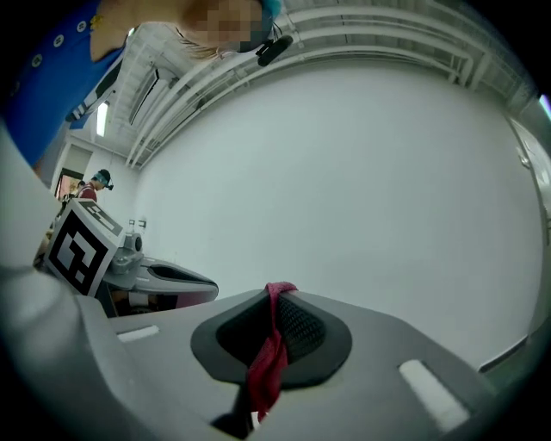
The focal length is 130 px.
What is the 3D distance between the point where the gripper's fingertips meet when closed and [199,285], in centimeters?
9.7

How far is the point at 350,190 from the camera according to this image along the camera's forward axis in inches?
19.18

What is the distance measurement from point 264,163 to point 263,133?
0.834 feet

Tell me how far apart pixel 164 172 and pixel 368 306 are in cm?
235.4

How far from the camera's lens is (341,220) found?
0.485 meters

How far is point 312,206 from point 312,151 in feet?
0.953

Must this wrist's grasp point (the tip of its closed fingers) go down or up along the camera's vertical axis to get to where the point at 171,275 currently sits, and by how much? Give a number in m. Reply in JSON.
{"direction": "down", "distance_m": 0.024}

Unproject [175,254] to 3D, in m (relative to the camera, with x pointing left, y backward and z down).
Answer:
(0.861, -0.935, 0.283)

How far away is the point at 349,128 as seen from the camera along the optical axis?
1.731 feet

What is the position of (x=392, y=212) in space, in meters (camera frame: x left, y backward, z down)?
(-0.459, -0.408, -0.037)

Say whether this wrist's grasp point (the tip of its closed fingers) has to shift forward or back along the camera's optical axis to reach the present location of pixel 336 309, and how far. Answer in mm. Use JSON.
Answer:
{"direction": "back", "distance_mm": 36}

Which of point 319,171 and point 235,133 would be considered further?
point 235,133

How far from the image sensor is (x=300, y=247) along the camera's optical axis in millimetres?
533

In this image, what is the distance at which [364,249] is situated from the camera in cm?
43.2

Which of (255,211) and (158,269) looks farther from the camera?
(255,211)

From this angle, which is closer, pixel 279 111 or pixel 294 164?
pixel 294 164

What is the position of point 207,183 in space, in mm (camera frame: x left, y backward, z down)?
(497, -872, -278)

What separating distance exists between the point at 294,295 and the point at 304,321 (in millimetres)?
25

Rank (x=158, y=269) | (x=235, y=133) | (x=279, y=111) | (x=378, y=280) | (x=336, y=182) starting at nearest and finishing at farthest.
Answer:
(x=158, y=269) < (x=378, y=280) < (x=336, y=182) < (x=279, y=111) < (x=235, y=133)

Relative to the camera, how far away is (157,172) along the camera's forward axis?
1.534 metres

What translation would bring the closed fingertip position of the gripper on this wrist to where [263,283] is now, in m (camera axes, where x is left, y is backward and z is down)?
(0.047, -0.465, 0.238)

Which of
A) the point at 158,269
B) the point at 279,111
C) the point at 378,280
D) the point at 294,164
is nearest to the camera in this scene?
the point at 158,269

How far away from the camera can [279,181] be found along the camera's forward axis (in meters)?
0.631

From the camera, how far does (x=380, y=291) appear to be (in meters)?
0.375

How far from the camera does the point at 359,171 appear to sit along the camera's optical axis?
48.3 centimetres

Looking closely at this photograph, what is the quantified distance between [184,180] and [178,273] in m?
1.236

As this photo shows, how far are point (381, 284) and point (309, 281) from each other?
0.939 feet
